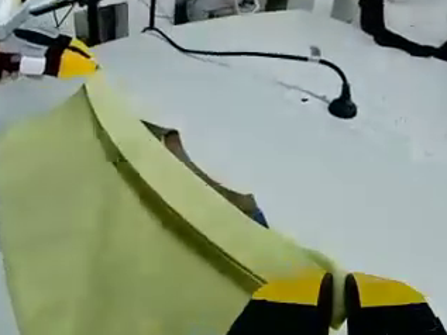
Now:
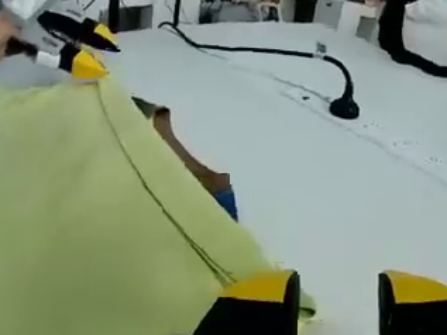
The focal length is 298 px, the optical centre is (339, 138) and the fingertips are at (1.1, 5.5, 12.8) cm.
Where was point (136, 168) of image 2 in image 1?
[160, 194]
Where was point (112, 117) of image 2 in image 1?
[126, 148]
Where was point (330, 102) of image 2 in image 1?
[328, 102]
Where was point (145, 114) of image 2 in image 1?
[158, 138]
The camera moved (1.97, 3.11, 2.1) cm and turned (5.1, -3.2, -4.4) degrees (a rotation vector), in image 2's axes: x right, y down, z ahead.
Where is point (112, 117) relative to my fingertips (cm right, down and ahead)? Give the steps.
Match in image 1: (126, 148)
Lens distortion: too large to triangulate
Depth by eye ≈ 22.3 cm
Right of the camera ≈ -21.7 cm
Down from the camera ≈ -2.0 cm
Offset = (right, down, depth) - fingertips = (-21.7, -2.0, 22.3) - (1.1, 5.5, 12.8) = (-22.8, -7.5, 9.5) cm
Between the fingers? no
